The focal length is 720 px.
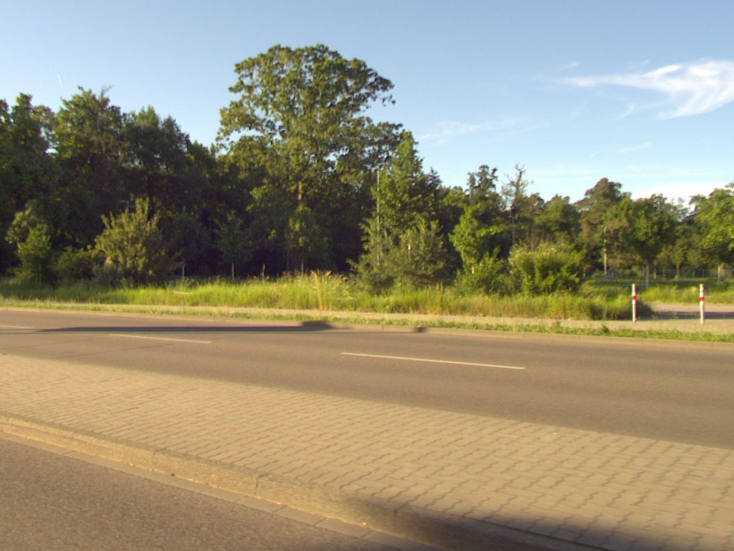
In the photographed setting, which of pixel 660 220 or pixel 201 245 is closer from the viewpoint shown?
pixel 660 220

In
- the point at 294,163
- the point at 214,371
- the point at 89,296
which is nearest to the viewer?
the point at 214,371

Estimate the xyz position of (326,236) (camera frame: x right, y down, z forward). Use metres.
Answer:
(-4.23, -3.94, 75.21)

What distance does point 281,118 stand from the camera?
72375 millimetres

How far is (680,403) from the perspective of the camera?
8.14 metres

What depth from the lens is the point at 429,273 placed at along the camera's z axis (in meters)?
23.7

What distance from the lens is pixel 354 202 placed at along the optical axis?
7566 centimetres

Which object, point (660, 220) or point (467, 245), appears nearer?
point (467, 245)

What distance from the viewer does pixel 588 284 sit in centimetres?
2382

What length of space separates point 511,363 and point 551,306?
10004 millimetres

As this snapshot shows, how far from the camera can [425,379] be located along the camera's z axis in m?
9.69

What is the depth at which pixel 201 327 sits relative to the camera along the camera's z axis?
726 inches

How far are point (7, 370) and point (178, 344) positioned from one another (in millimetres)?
5085

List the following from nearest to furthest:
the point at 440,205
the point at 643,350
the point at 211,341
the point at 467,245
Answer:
the point at 643,350 < the point at 211,341 < the point at 440,205 < the point at 467,245

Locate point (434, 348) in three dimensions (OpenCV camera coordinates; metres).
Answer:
(1.20, 1.29, 13.75)

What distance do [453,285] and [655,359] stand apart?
15.5m

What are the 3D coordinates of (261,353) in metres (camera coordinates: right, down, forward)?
(-1.90, 1.36, 12.86)

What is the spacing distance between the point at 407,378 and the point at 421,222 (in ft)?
54.1

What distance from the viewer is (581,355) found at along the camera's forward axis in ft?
40.7

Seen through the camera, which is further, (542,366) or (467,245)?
(467,245)

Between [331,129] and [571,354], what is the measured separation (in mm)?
64466

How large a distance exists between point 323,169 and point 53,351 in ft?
208

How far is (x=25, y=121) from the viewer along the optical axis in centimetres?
7155
